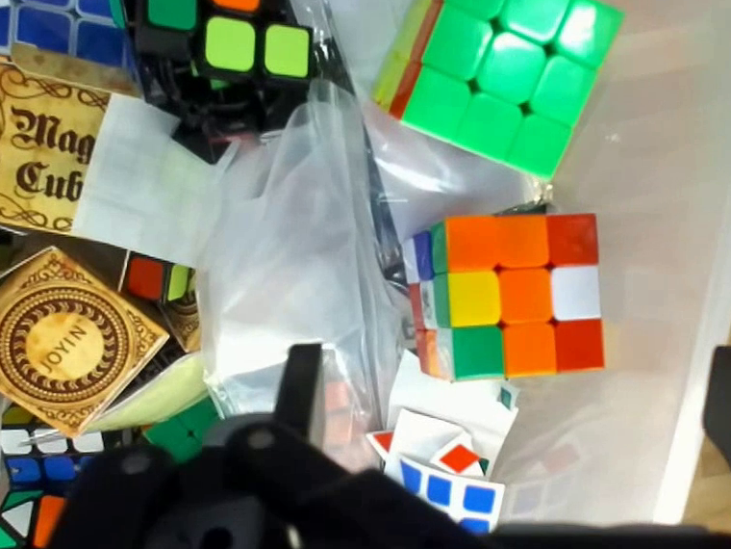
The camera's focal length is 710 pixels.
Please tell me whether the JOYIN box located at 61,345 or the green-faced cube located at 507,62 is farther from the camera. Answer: The JOYIN box.
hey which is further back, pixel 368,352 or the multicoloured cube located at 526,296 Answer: Pixel 368,352.
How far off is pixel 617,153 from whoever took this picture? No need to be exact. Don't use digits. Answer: Ten inches.
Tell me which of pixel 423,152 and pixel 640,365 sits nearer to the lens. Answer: Pixel 640,365.
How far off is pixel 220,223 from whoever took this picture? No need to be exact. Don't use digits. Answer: Ten inches.
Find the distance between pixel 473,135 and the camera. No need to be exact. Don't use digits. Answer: Nine inches.
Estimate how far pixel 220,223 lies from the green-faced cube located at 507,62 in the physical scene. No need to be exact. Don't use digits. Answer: Five inches.
